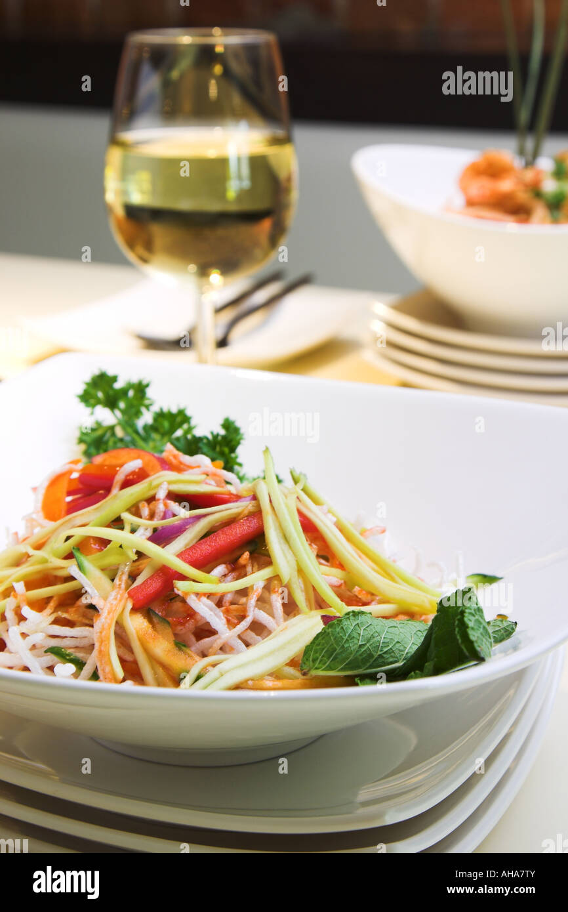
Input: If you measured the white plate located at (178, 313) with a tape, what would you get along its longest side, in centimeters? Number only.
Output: 19.1
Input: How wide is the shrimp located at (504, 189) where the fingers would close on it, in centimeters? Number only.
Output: 3.5
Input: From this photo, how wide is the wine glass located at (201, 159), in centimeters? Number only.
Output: 9.0
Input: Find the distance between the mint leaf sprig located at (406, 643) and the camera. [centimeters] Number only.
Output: 51.7
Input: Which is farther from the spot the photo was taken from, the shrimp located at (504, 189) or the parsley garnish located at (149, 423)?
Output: shrimp
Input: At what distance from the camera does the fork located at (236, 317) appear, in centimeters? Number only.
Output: 86.1
